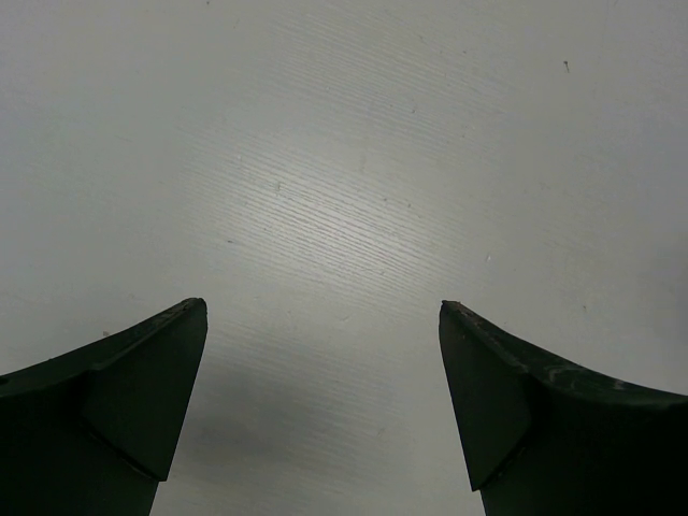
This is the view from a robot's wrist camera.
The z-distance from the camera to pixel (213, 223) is 29 cm.
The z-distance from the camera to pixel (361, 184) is 31 cm.
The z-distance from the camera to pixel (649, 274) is 34 cm.
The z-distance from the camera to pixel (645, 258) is 34 cm.
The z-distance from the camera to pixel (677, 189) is 35 cm.
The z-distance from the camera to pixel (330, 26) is 32 cm.
